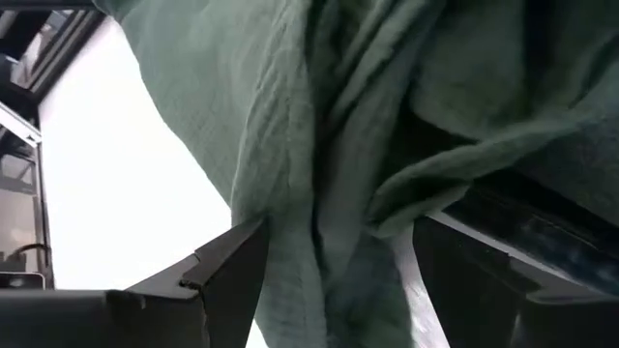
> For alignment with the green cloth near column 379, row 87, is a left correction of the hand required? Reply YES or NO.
NO.
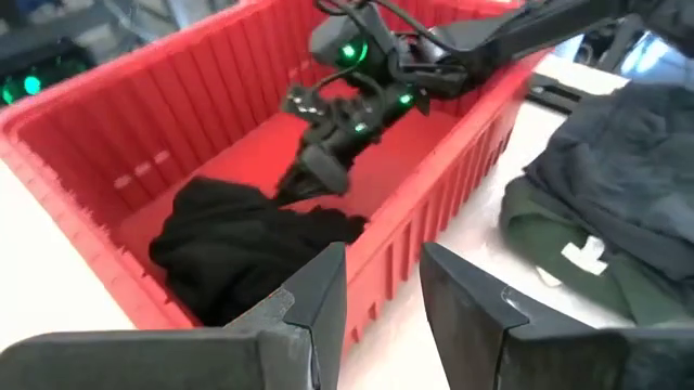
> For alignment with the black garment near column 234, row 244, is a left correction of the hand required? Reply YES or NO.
YES.
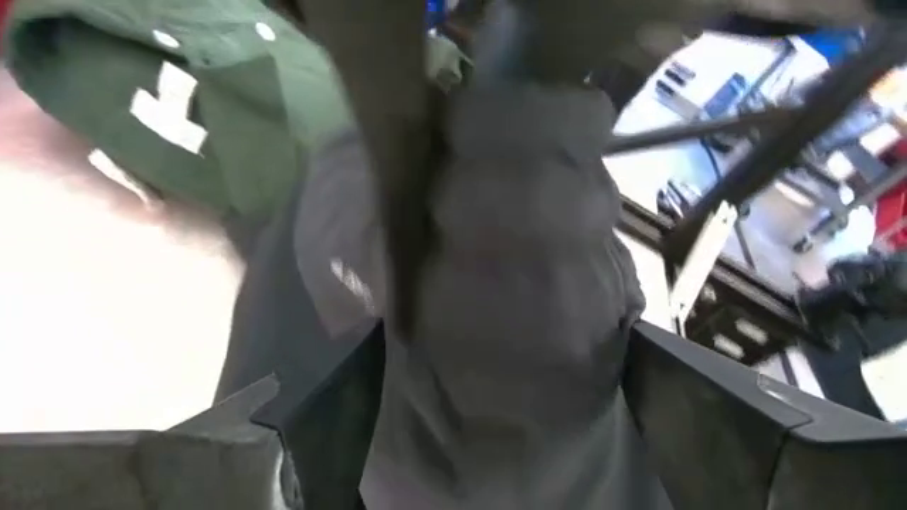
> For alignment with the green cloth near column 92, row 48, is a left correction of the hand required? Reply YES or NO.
YES.
